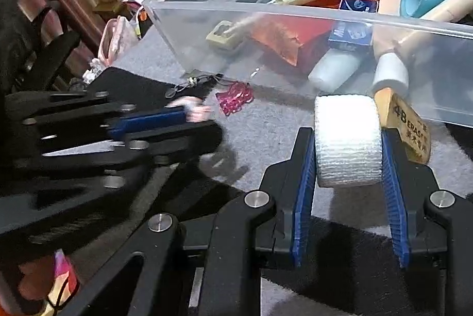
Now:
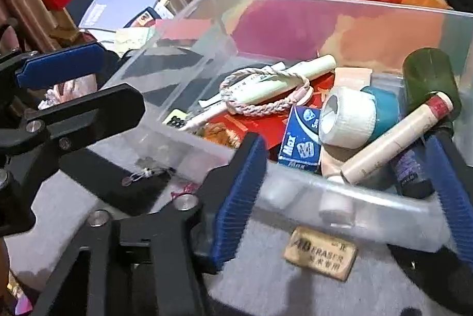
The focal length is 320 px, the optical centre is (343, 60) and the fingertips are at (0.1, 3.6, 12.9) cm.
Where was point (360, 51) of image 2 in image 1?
out of view
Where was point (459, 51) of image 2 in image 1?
out of view
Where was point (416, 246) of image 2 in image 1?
out of view
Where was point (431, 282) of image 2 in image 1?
out of view
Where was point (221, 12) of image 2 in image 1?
out of view
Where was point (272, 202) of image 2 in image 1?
[327, 83]
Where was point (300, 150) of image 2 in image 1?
[351, 33]
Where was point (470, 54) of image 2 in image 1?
out of view
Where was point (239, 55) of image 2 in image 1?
out of view
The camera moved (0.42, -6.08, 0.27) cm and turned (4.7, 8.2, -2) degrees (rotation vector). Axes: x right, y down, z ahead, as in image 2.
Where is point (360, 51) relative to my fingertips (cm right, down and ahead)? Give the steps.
Same point in image 1: out of view, so can't triangulate
Depth by eye ~ 27.7 cm
Right of the camera = (x - centre x) * depth / focal length = (360 - 343) * 27.7 / 320 = 1.5 cm
Down from the camera = (y - centre y) * depth / focal length = (51 - 60) * 27.7 / 320 = -0.8 cm
Offset = (right, down, depth) - fingertips = (1.5, -0.8, 27.7) - (0.1, 3.6, 12.9) = (1.4, -4.4, 14.8) cm
Is that point where the fingertips would close? no
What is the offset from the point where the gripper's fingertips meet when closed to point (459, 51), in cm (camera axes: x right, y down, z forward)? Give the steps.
Same point in image 1: out of view, so can't triangulate
Depth by eye ~ 24.5 cm
Right of the camera ~ 9.3 cm
Down from the camera ~ -0.8 cm
Offset = (right, down, depth) - fingertips = (9.3, -0.8, 24.5) - (0.1, 3.6, 12.9) = (9.2, -4.4, 11.6) cm
Is that point where the fingertips would close? no
